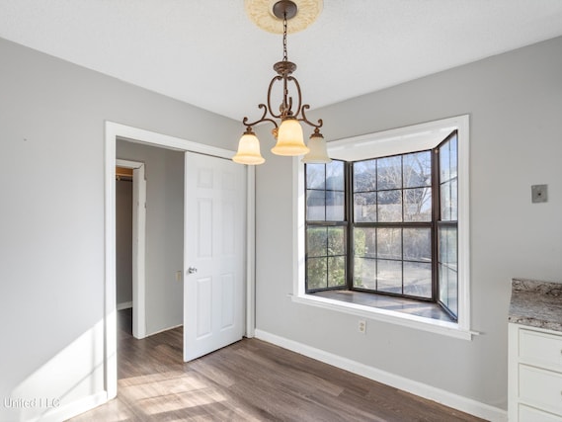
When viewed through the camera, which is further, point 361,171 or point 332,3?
point 361,171

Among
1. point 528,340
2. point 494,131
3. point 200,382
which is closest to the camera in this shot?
point 528,340

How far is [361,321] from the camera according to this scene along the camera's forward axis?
2.63 metres

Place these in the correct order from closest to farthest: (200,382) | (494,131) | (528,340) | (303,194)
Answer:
(528,340) < (494,131) < (200,382) < (303,194)

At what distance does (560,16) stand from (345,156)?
1.99m

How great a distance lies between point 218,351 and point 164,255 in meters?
1.34

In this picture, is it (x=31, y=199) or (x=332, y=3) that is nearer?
(x=332, y=3)

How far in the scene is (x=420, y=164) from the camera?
3024mm

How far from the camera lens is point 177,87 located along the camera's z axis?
8.52 ft

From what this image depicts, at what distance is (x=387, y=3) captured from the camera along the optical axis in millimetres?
1529

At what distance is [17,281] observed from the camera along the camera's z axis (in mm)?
1967

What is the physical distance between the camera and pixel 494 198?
199 centimetres

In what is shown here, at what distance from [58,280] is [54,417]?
3.00ft

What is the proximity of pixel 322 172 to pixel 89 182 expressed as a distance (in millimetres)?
2230

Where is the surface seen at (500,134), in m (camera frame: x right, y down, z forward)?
(1.48, -0.51, 1.97)

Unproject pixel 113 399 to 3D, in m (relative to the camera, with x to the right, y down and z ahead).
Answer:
(-1.28, 1.44, 2.34)

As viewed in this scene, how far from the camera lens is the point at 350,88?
253 centimetres

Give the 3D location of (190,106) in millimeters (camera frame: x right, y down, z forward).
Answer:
(-889, -1030, 2983)

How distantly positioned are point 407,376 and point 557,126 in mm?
2035

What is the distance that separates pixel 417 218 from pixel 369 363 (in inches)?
57.6

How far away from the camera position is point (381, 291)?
3.25 m

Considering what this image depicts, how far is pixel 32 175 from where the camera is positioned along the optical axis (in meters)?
2.04

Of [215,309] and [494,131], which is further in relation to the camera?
[215,309]
